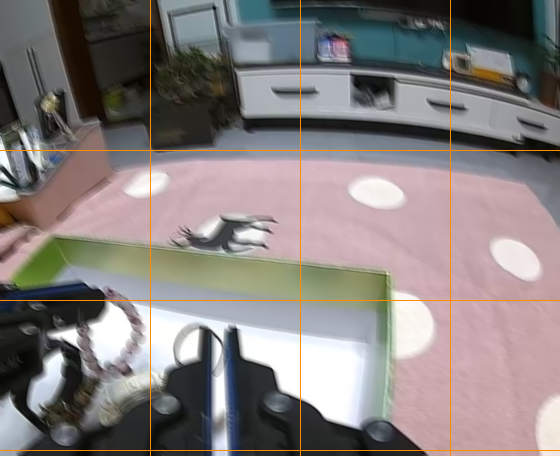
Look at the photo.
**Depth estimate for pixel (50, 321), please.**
11.5 centimeters

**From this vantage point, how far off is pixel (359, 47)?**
171.2 centimeters

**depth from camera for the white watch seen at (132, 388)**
16.2 centimeters

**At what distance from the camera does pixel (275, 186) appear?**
42.4 centimeters

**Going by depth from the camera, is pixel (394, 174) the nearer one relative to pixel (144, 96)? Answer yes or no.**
yes

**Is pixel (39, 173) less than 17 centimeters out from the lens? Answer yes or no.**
no

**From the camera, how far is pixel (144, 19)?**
310.3 centimeters

